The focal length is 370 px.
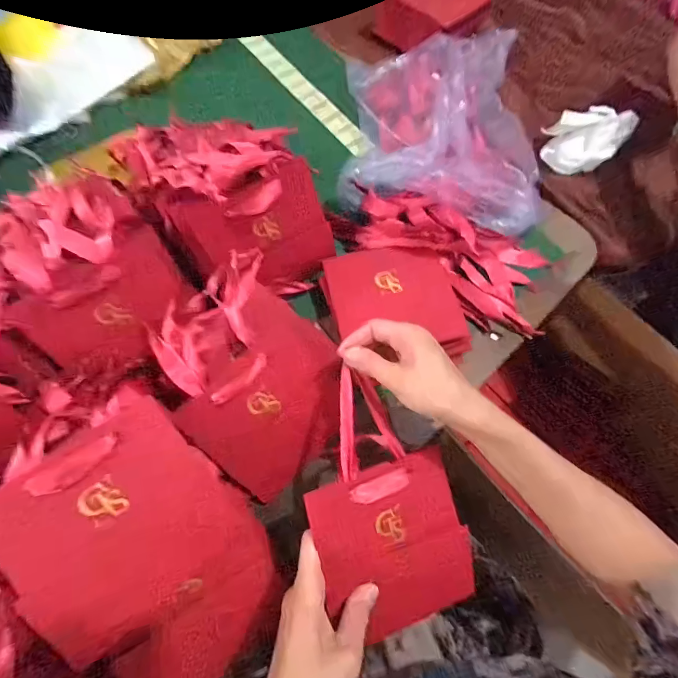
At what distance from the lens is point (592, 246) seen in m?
0.486

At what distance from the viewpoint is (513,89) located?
0.671 metres

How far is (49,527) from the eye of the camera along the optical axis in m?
0.272

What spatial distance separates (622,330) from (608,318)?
27 millimetres

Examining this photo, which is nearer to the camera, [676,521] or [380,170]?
[380,170]

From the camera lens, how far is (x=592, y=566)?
0.321m

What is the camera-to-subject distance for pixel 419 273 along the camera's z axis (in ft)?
1.463

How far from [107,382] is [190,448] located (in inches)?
4.61

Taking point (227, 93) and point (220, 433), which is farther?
point (227, 93)

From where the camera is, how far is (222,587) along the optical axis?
13.18 inches

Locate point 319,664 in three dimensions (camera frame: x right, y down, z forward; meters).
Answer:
(-0.014, 0.227, 0.256)

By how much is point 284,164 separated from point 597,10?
2.509ft

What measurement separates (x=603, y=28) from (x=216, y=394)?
2.977 feet

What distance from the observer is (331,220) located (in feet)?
1.637

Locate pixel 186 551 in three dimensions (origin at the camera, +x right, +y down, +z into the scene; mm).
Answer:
(-135, 188, 324)

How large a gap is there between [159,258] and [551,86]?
0.705 m

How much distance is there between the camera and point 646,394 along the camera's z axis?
0.635 metres

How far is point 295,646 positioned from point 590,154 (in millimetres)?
688

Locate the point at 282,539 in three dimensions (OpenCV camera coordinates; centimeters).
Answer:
(-5.7, 20.1, 36.8)

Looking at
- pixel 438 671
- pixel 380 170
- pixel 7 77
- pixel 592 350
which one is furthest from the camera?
pixel 592 350

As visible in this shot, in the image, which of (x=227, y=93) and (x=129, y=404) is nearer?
(x=129, y=404)

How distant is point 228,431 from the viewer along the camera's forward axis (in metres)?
0.357

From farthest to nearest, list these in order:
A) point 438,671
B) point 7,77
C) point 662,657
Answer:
point 7,77 → point 438,671 → point 662,657
